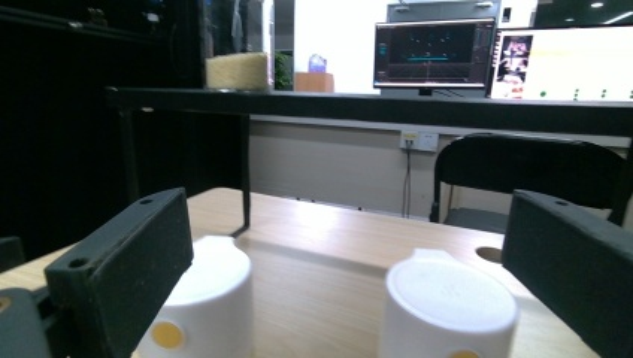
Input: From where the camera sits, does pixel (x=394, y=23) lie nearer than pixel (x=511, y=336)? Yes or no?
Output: No
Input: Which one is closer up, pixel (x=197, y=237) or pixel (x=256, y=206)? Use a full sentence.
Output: Checking pixel (x=197, y=237) against pixel (x=256, y=206), the one with less depth is pixel (x=197, y=237).
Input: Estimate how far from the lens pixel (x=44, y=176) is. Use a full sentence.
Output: From the viewpoint of this photo, pixel (x=44, y=176) is 112.9 centimeters away.
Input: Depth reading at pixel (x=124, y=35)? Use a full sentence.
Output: Along the camera's viewing axis, pixel (x=124, y=35) is 128.1 centimeters out.
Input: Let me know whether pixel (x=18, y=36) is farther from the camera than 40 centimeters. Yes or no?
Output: Yes
